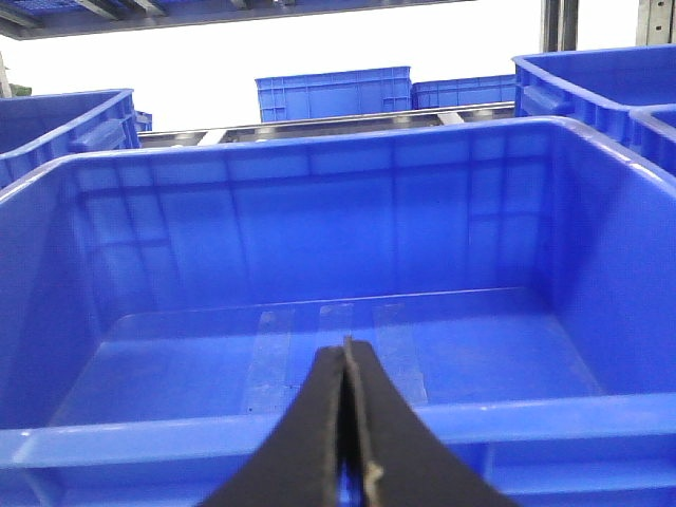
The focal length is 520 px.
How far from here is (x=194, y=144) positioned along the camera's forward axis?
43.25 inches

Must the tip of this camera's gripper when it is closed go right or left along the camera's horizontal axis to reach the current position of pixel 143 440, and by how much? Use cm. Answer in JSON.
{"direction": "left", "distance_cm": 6.1}

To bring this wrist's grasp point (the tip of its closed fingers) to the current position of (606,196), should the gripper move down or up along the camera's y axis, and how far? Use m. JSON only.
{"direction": "up", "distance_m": 0.062}

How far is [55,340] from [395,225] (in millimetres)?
288

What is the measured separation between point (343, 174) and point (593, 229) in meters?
0.20

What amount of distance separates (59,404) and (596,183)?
1.394ft

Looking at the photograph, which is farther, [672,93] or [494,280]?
[672,93]

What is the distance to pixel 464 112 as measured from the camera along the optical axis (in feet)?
3.65

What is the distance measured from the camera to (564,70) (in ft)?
2.40

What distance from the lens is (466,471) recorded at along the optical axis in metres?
0.07

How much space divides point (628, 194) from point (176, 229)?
1.155 ft

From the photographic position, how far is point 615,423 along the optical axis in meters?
0.15

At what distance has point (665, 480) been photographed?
16.7 cm

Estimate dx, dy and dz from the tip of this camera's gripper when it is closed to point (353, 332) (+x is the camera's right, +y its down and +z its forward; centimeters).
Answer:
(1.3, 4.8, 34.0)

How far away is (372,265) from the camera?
0.48 meters

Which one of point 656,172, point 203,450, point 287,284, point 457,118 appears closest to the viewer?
point 203,450

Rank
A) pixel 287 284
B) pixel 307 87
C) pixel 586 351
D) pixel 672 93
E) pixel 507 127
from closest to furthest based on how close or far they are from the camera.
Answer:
pixel 586 351
pixel 507 127
pixel 287 284
pixel 672 93
pixel 307 87

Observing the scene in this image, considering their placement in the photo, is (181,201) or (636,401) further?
(181,201)

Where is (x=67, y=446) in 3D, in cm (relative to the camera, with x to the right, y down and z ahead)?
(-8.1, 6.2, 15.9)

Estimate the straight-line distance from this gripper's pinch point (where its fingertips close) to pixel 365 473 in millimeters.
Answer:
48

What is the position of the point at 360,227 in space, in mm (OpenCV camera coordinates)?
(23, -12, 463)

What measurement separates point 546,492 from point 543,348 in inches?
10.65

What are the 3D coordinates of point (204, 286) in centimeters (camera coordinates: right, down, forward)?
(-12.3, 4.3, 49.0)

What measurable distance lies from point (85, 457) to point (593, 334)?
34.7 centimetres

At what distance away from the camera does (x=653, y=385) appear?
0.31 m

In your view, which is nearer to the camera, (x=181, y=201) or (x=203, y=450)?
(x=203, y=450)

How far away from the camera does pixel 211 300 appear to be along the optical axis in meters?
0.50
